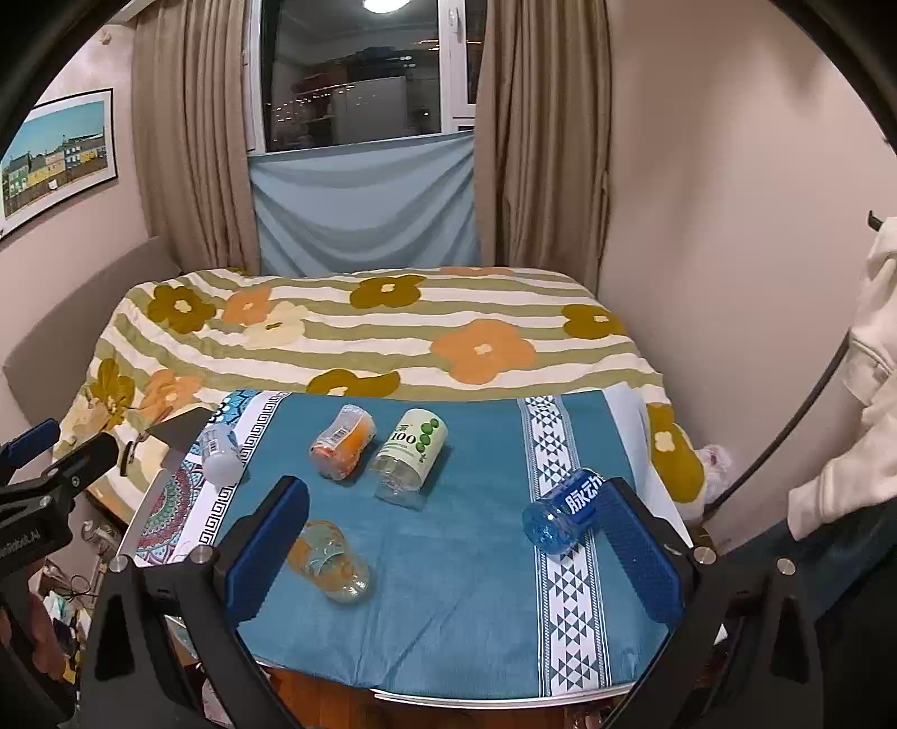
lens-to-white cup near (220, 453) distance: 369 mm
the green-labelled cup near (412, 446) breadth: 63 mm
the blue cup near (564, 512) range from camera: 307 mm
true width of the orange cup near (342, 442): 55 mm
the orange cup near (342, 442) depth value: 393 mm
